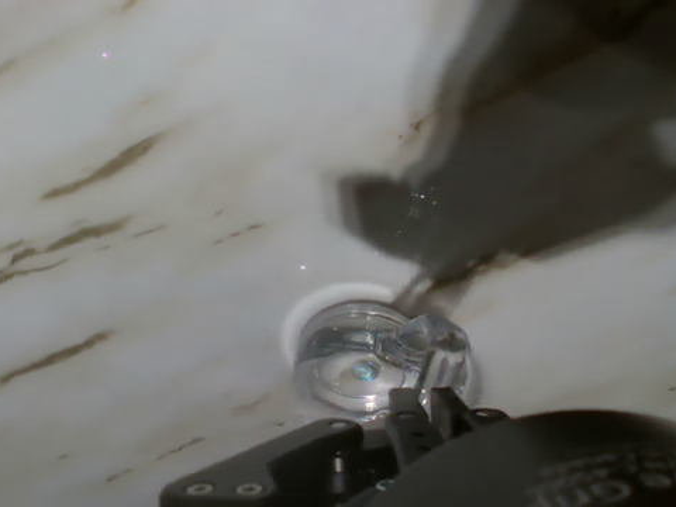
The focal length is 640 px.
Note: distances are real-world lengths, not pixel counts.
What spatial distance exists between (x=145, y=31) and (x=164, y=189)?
0.073m

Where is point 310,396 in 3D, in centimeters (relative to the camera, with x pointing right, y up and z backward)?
(-1.4, -7.5, -33.4)

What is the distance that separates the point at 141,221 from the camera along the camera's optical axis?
1.019 feet

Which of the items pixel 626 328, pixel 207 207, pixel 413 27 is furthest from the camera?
pixel 626 328

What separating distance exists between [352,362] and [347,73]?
0.141 meters

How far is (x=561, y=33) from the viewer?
25.6 cm

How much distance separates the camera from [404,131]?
11.03 inches

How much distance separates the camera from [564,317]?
1.086 ft

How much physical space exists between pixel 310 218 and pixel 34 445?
24.9 centimetres

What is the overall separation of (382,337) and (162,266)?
11.8 cm

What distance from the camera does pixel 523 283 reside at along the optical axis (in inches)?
12.62

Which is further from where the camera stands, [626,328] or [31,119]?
[626,328]

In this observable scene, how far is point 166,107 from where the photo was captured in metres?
0.278

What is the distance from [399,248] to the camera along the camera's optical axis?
31.3cm

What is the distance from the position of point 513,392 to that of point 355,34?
215mm

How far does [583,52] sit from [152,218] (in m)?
0.205

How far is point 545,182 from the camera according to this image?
291mm

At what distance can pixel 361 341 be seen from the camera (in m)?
0.320

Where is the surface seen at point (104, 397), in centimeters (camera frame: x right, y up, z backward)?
(-13.9, -8.6, -37.7)

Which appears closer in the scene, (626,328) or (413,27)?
(413,27)

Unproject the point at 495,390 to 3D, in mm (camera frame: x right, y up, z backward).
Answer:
(88, -77, -361)

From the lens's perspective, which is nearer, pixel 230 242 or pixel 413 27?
pixel 413 27

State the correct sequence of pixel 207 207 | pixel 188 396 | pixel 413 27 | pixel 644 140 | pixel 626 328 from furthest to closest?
pixel 188 396 → pixel 626 328 → pixel 207 207 → pixel 644 140 → pixel 413 27
